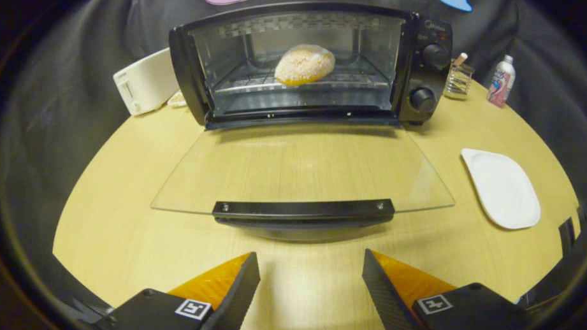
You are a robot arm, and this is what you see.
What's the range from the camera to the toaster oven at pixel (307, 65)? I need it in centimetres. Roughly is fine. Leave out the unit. 20
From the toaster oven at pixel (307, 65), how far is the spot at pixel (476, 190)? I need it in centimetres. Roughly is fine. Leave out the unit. 26
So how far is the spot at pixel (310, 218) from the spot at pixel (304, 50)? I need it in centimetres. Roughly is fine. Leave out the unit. 20
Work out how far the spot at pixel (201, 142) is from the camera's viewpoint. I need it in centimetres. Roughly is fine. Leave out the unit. 29
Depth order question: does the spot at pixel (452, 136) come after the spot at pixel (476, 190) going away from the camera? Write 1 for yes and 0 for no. 1
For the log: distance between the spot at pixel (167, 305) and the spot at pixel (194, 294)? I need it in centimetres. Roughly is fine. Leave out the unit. 2
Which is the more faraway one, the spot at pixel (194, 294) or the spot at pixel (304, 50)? spot at pixel (304, 50)
